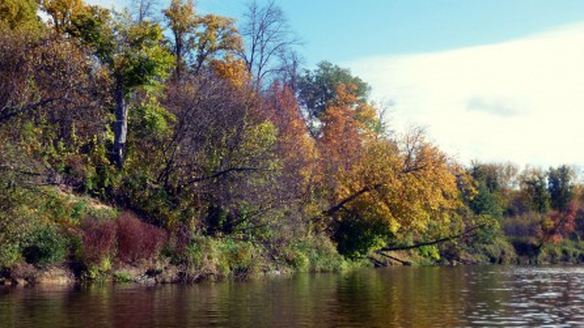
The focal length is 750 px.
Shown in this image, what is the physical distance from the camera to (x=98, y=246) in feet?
117

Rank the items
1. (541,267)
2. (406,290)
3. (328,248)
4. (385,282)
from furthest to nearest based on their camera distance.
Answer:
(541,267) > (328,248) > (385,282) > (406,290)

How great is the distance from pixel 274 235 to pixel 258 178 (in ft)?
13.4

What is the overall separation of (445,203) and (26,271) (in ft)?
123

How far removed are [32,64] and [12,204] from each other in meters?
13.9

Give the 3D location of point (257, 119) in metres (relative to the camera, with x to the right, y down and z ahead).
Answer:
(-2.22, -2.84, 47.92)

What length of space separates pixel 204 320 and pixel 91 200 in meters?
22.2

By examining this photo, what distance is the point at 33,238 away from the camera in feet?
107

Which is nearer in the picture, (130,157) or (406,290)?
(406,290)

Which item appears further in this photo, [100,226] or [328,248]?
[328,248]

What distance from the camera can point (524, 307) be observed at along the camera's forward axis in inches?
960

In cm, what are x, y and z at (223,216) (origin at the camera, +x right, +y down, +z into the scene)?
(-403, 307, 4390)

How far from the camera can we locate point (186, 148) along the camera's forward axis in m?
44.0

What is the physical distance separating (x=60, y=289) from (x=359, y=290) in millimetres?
12513

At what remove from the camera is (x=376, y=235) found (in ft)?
207

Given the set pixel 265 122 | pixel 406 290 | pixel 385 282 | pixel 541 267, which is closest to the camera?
pixel 406 290

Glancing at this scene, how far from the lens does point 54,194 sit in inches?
1460

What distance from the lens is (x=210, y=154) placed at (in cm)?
4497

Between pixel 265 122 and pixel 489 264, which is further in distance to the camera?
pixel 489 264

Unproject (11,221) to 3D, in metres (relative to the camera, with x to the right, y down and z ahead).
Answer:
(-11.57, 2.37, 30.72)

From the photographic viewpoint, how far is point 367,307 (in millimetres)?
23796

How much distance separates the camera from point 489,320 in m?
20.1

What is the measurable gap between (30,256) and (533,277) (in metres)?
29.4
